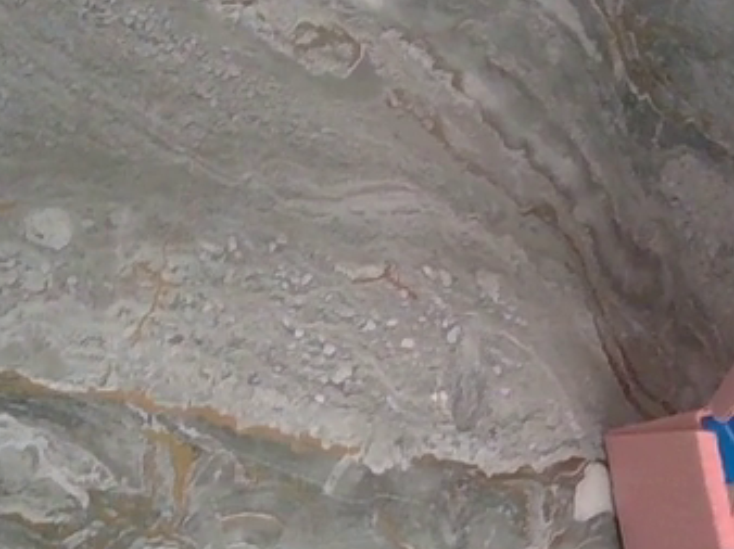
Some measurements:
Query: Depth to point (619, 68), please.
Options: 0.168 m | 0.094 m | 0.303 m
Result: 0.303 m
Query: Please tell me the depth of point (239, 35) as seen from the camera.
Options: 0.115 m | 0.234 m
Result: 0.234 m
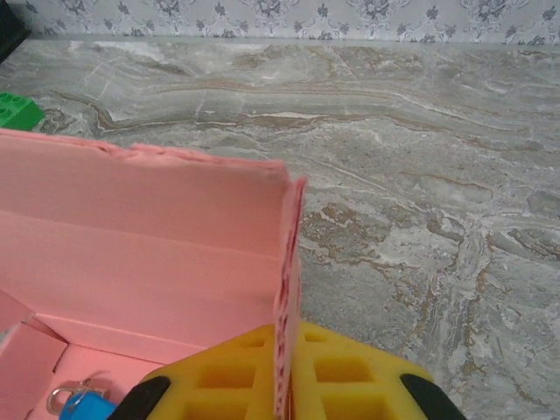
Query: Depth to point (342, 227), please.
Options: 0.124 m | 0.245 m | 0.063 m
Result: 0.245 m
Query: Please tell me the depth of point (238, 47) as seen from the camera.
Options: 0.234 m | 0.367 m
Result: 0.367 m
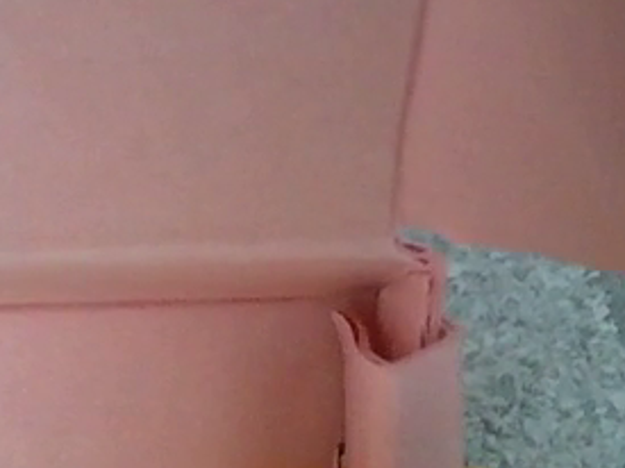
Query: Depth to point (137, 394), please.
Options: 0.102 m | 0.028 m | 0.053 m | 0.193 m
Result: 0.102 m
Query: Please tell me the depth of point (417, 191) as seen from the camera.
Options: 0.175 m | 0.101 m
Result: 0.101 m
